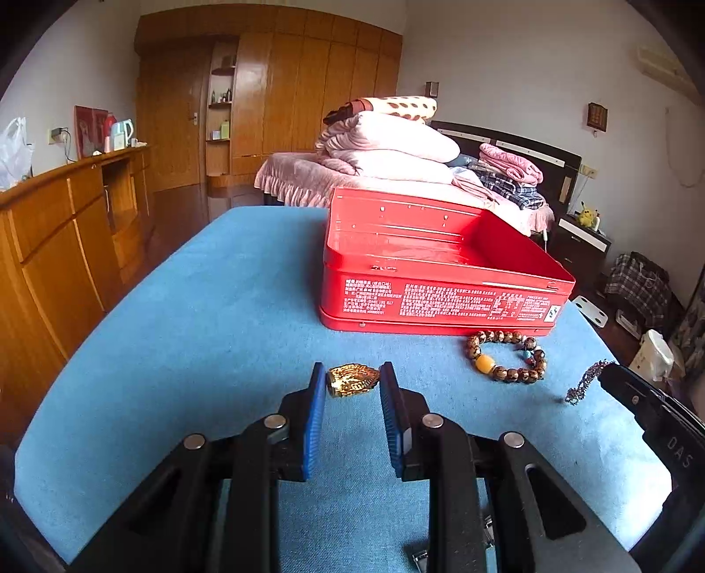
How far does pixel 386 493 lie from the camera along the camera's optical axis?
0.371 feet

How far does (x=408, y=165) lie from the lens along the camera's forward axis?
1.16m

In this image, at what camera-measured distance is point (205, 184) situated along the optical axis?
2981 millimetres

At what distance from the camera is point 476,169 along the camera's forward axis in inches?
65.29

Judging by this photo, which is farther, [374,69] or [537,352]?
[374,69]

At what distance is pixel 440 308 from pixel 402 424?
0.480 feet

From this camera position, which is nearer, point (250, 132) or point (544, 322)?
point (544, 322)

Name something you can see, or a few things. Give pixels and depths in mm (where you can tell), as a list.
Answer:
- blue bench [198, 330]: 194 mm
- gold ring [352, 381]
- open red tin [440, 273]: 187 mm

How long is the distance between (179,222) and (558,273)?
7.990ft

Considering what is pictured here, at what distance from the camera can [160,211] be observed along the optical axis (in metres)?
2.10

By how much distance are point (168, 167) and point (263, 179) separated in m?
1.94

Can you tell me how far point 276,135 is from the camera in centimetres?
279.2

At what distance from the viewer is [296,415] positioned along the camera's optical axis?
7.8cm

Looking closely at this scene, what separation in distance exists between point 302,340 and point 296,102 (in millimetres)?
3528

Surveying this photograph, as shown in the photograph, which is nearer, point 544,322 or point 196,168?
point 544,322

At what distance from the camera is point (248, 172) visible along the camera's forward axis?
289.4 centimetres

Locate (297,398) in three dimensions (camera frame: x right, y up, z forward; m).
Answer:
(-0.019, -0.034, 0.087)

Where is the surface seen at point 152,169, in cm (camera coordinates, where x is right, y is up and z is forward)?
(-265.4, 173.4, 254.0)
